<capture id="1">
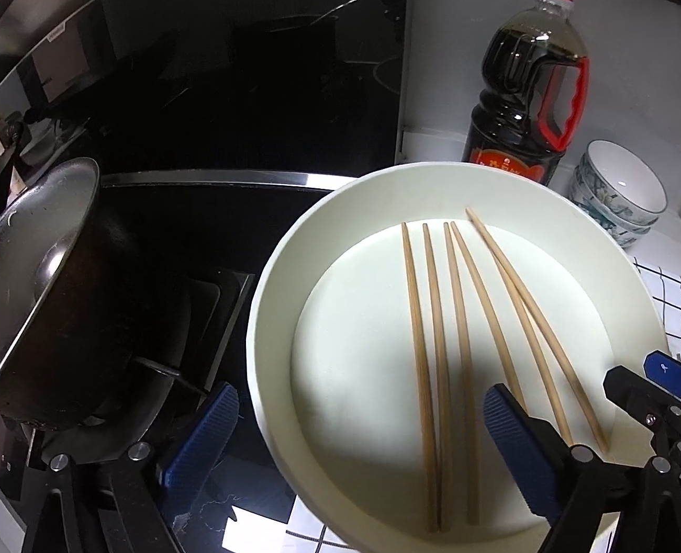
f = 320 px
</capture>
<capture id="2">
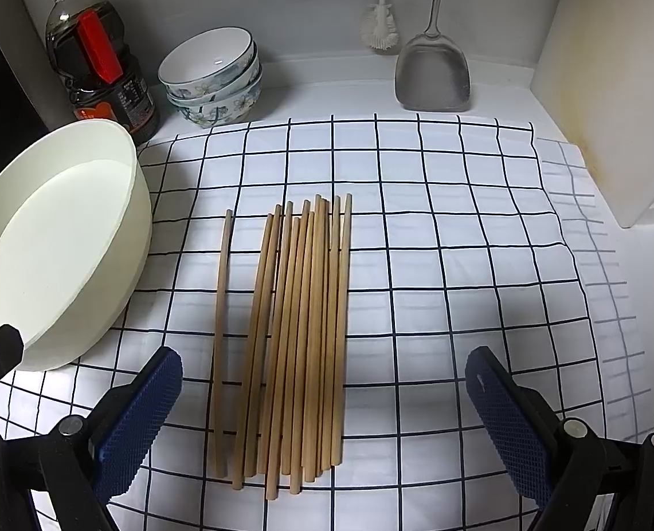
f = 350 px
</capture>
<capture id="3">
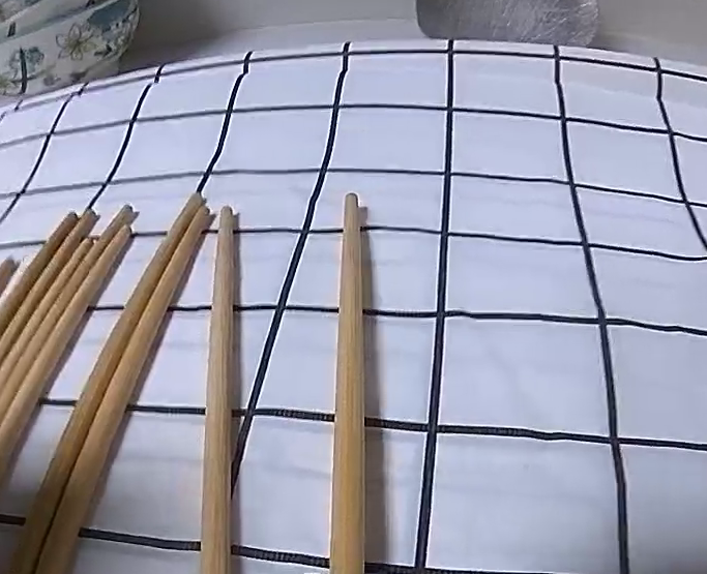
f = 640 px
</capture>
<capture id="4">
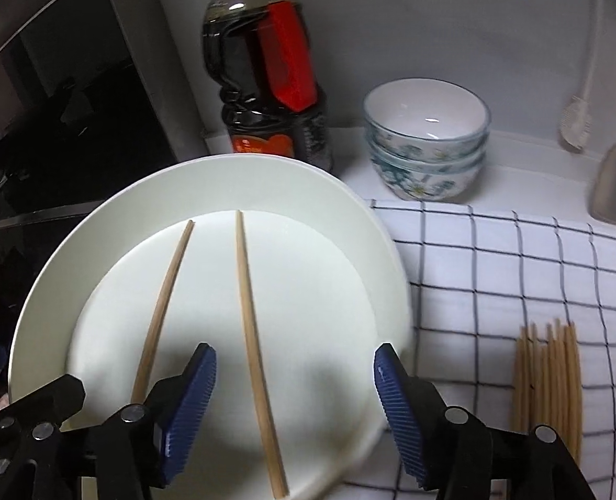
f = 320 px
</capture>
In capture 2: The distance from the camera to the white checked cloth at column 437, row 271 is 0.29 m.
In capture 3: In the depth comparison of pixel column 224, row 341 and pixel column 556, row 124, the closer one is pixel column 224, row 341.
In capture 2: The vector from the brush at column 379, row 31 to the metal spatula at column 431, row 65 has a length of 0.09 m.
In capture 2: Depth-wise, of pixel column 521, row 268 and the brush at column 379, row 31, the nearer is pixel column 521, row 268.
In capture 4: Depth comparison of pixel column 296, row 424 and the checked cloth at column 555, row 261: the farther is the checked cloth at column 555, row 261.
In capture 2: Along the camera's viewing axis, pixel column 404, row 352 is 0.26 m out.
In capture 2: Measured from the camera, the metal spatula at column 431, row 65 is 0.34 m away.
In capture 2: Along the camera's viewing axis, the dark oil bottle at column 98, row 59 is 0.28 m out.
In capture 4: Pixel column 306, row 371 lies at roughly 0.19 m from the camera.
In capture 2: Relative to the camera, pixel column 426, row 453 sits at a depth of 0.22 m.
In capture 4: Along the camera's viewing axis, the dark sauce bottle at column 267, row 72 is 0.24 m out.
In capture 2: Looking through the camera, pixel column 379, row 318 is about 0.27 m away.
